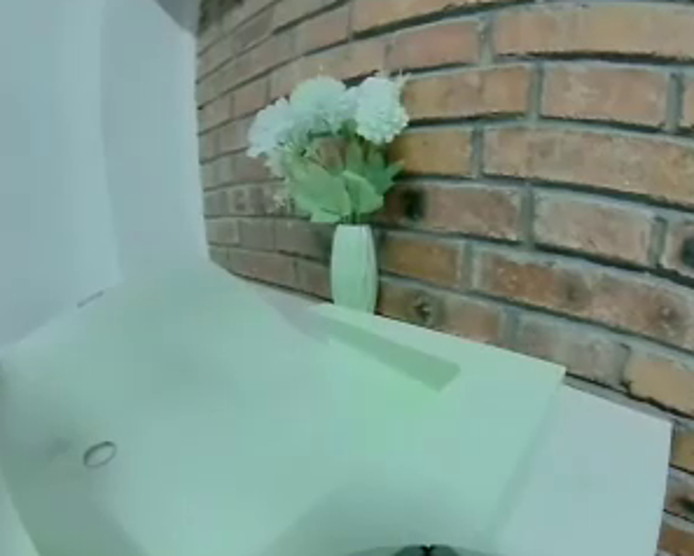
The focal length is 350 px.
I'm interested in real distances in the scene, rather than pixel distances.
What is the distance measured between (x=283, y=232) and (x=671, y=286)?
53.3cm

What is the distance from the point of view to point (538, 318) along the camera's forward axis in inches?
12.32

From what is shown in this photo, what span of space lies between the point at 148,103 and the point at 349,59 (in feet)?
1.67

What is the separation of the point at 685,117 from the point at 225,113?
2.315 ft

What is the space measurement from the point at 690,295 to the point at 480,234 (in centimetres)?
20.5

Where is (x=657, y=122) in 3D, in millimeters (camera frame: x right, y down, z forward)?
(232, -143, 217)

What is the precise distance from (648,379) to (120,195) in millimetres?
924

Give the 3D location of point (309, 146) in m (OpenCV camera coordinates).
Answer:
(-0.042, -0.143, 0.396)

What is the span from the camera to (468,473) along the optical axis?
137 millimetres

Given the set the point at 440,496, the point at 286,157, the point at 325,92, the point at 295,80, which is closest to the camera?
the point at 440,496

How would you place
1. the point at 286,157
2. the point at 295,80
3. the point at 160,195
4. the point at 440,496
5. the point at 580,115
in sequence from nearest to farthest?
1. the point at 440,496
2. the point at 580,115
3. the point at 286,157
4. the point at 295,80
5. the point at 160,195

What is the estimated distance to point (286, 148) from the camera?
0.39m

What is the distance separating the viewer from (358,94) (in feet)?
1.16

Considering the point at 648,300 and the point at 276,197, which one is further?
the point at 276,197

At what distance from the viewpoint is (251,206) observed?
66.6cm

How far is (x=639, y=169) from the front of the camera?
23.3 centimetres

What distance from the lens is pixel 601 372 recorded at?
0.879ft

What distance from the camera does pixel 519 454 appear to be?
14.2 centimetres

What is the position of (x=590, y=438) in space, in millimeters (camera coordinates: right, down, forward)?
(188, 118, 212)

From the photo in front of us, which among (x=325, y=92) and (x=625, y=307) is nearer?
(x=625, y=307)

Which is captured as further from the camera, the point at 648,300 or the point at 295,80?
the point at 295,80

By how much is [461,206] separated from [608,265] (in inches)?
6.23

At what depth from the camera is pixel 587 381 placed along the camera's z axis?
0.914 ft
